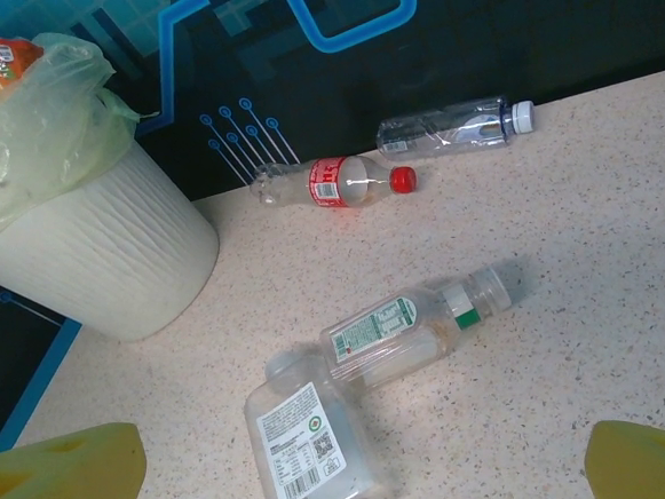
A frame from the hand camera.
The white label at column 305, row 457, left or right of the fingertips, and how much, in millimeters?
42 millimetres to the left
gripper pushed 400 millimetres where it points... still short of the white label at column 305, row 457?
no
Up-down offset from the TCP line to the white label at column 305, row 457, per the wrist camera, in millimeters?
203 millimetres down
